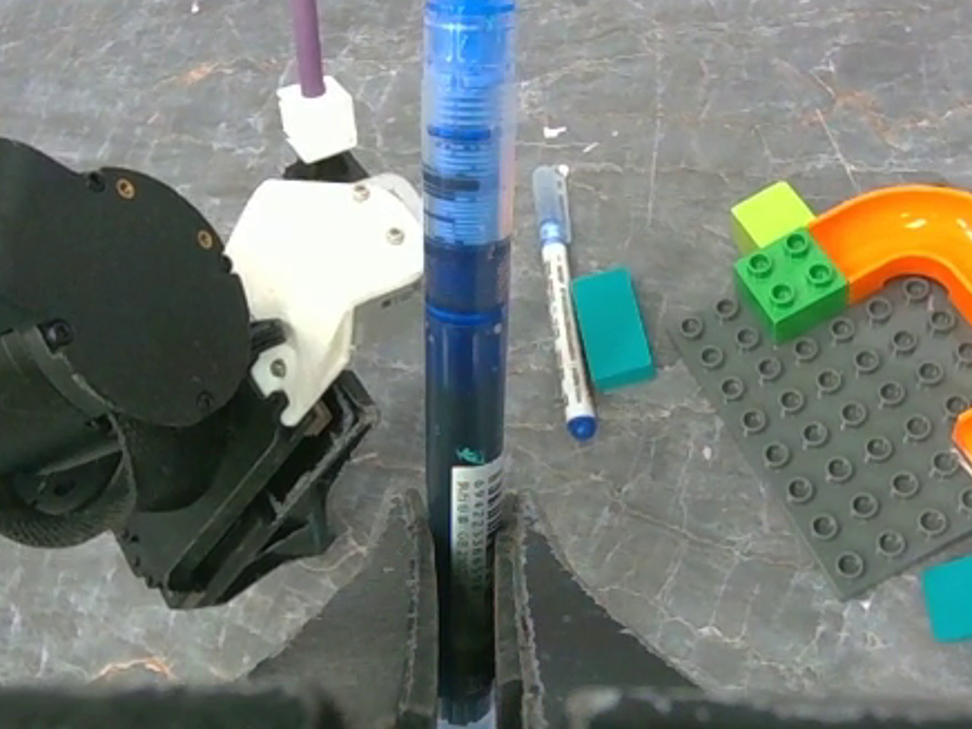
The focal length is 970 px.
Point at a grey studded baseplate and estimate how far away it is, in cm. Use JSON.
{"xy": [839, 402], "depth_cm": 35.9}
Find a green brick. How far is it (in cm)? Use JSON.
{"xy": [792, 284], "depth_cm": 36.4}
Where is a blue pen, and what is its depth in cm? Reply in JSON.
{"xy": [471, 12], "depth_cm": 9.1}
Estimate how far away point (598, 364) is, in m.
0.392
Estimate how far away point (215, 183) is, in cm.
51.6
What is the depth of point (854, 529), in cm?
33.8
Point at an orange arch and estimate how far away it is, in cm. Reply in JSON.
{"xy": [944, 235], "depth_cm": 35.8}
